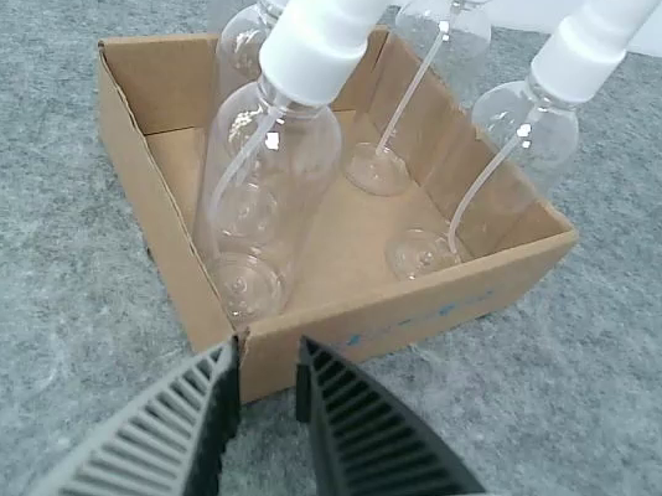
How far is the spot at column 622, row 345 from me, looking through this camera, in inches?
9.6 inches
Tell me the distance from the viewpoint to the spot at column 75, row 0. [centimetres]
29.2 centimetres
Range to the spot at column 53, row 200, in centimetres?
21.5 centimetres
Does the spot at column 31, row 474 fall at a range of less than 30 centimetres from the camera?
yes
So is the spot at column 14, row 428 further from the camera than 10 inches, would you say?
no
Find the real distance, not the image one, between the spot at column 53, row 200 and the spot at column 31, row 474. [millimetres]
103 millimetres
